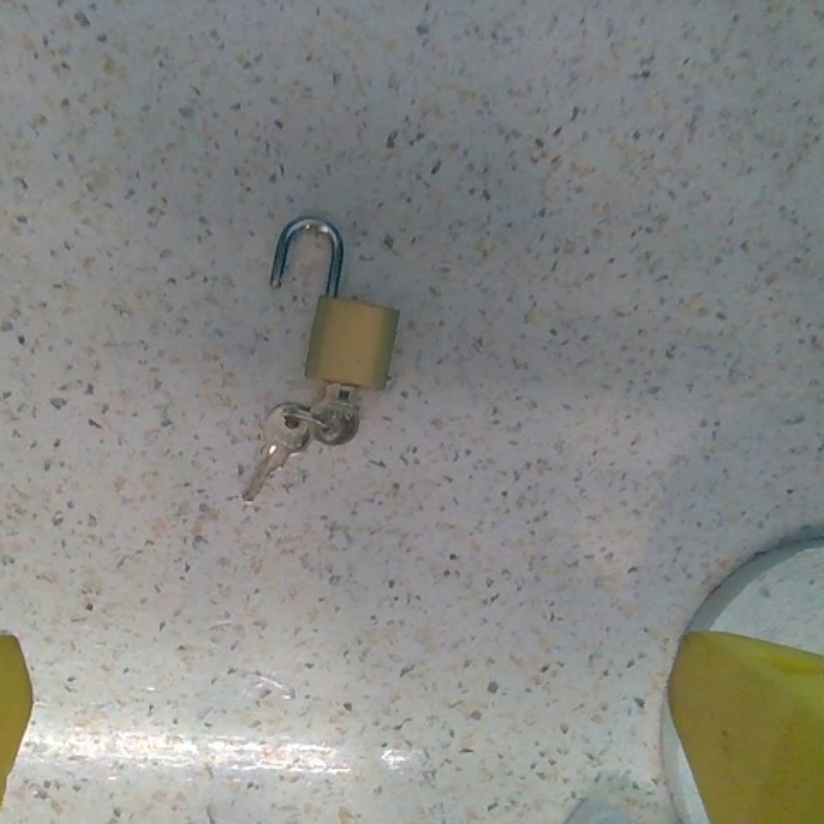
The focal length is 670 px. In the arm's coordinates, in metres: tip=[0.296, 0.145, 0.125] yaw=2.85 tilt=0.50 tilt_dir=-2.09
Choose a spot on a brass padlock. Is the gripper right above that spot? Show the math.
Brass padlock: at (349, 340)
Going straight down, the gripper lands at: (302, 542)
Gap right in the picture ≈ 0.014 m
Gap up in the picture ≈ 0.060 m
Picture right, in the arm's axes = (cos(yaw), sin(yaw)) = (cos(2.85), sin(2.85)) = (-0.958, 0.287)
Picture up, in the arm's axes = (-sin(yaw), cos(yaw)) = (-0.287, -0.958)
Move = gap right × picture right + gap up × picture up = 0.014 × (-0.958, 0.287) + 0.060 × (-0.287, -0.958) = (-0.031, -0.053) m
Target = tip + move = (0.296, 0.145) + (-0.031, -0.053) = (0.265, 0.092) m
Length of the move = √((-0.031)² + (-0.053)²) = 0.061 m
Lined up (within 0.02 m)? 0.061 ≥ 0.02, so no
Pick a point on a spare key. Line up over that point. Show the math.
Spare key: at (272, 464)
Going straight down, the gripper lands at: (302, 542)
Gap right in the picture ≈ -0.008 m
Gap up in the picture ≈ 0.024 m
Picture right, in the arm's axes = (cos(yaw), sin(yaw)) = (cos(2.85), sin(2.85)) = (-0.958, 0.287)
Picture up, in the arm's axes = (-sin(yaw), cos(yaw)) = (-0.287, -0.958)
Move = gap right × picture right + gap up × picture up = -0.008 × (-0.958, 0.287) + 0.024 × (-0.287, -0.958) = (0.001, -0.025) m
Target = tip + move = (0.296, 0.145) + (0.001, -0.025) = (0.297, 0.120) m
Length of the move = √(0.001² + (-0.025)²) = 0.025 m
Lined up before the move (within 0.02 m)? 0.025 ≥ 0.02, so no
